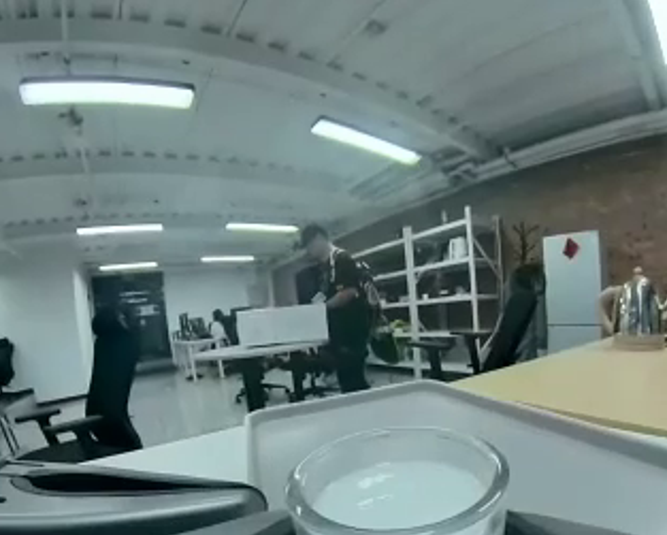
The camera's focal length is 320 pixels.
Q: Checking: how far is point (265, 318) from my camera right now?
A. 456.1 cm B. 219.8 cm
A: B
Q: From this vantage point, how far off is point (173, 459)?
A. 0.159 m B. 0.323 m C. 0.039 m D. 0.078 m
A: B
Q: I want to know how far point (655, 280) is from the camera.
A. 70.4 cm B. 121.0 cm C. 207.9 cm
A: C
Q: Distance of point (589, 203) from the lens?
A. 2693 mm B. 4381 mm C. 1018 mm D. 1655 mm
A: A
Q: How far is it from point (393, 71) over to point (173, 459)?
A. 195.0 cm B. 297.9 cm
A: B
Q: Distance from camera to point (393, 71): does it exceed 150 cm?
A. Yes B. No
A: A
